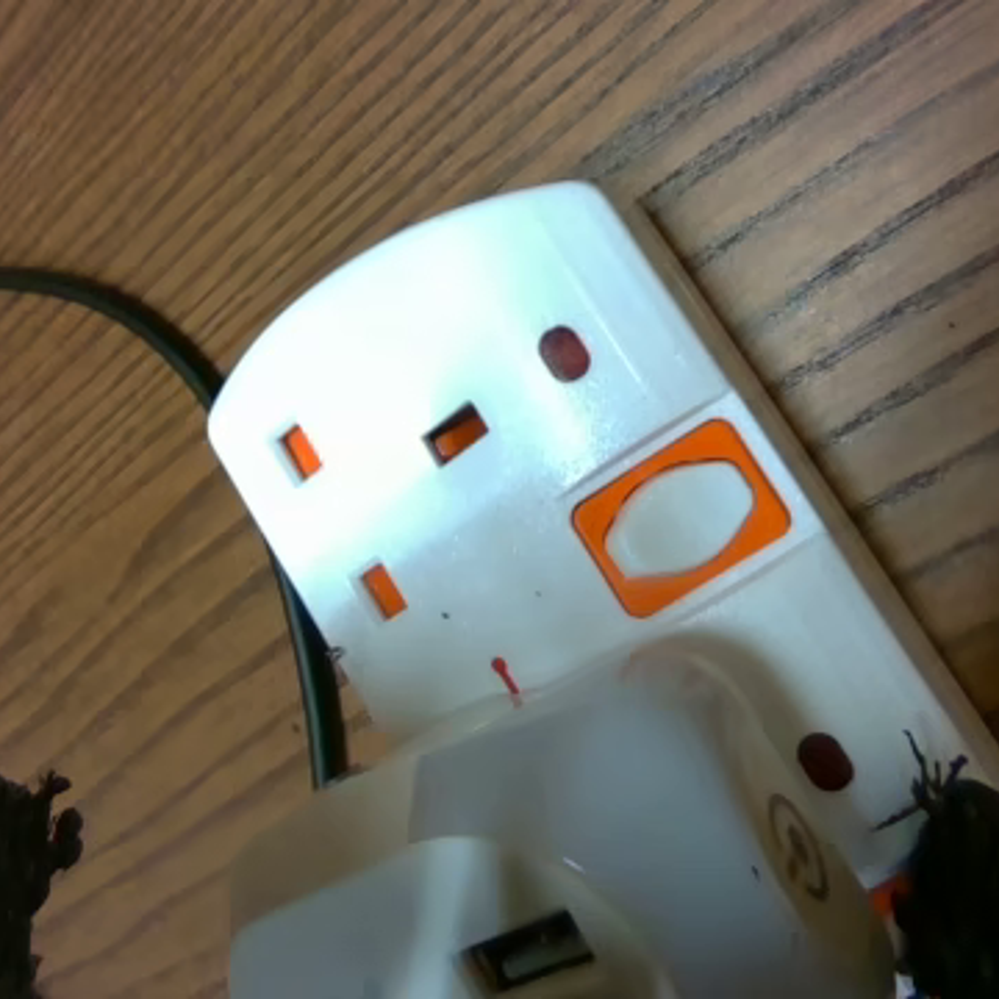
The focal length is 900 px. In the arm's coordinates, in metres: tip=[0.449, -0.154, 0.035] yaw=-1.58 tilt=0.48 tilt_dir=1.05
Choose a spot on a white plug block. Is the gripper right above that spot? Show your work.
White plug block: at (553, 831)
Going straight down, the gripper lands at: (486, 826)
Gap right in the picture ≈ 0.012 m
Gap up in the picture ≈ 0.008 m
Picture right, in the arm's axes = (cos(yaw), sin(yaw)) = (cos(-1.58), sin(-1.58)) = (-0.009, -1.000)
Picture up, in the arm's axes = (-sin(yaw), cos(yaw)) = (1.000, -0.009)
Move = gap right × picture right + gap up × picture up = 0.012 × (-0.009, -1.000) + 0.008 × (1.000, -0.009) = (0.008, -0.012) m
Target = tip + move = (0.449, -0.154) + (0.008, -0.012) = (0.457, -0.166) m
Length of the move = √(0.008² + (-0.012)²) = 0.014 m
Lined up (within 0.02 m)? 0.014 < 0.02, so yes
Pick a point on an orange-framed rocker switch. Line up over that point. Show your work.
Orange-framed rocker switch: at (667, 514)
Going straight down, the gripper lands at: (486, 826)
Gap right in the picture ≈ 0.013 m
Gap up in the picture ≈ 0.031 m
Picture right, in the arm's axes = (cos(yaw), sin(yaw)) = (cos(-1.58), sin(-1.58)) = (-0.009, -1.000)
Picture up, in the arm's axes = (-sin(yaw), cos(yaw)) = (1.000, -0.009)
Move = gap right × picture right + gap up × picture up = 0.013 × (-0.009, -1.000) + 0.031 × (1.000, -0.009) = (0.031, -0.013) m
Target = tip + move = (0.449, -0.154) + (0.031, -0.013) = (0.480, -0.167) m
Length of the move = √(0.031² + (-0.013)²) = 0.034 m
Lined up to begin with (within 0.02 m)? 0.034 ≥ 0.02, so no
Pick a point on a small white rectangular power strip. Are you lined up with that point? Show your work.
Small white rectangular power strip: at (528, 475)
Going straight down, the gripper lands at: (486, 826)
Gap right in the picture ≈ -0.003 m
Gap up in the picture ≈ 0.034 m
Picture right, in the arm's axes = (cos(yaw), sin(yaw)) = (cos(-1.58), sin(-1.58)) = (-0.009, -1.000)
Picture up, in the arm's axes = (-sin(yaw), cos(yaw)) = (1.000, -0.009)
Move = gap right × picture right + gap up × picture up = -0.003 × (-0.009, -1.000) + 0.034 × (1.000, -0.009) = (0.034, 0.003) m
Target = tip + move = (0.449, -0.154) + (0.034, 0.003) = (0.483, -0.151) m
Length of the move = √(0.034² + 0.003²) = 0.034 m
Lined up (within 0.02 m)? 0.034 ≥ 0.02, so no
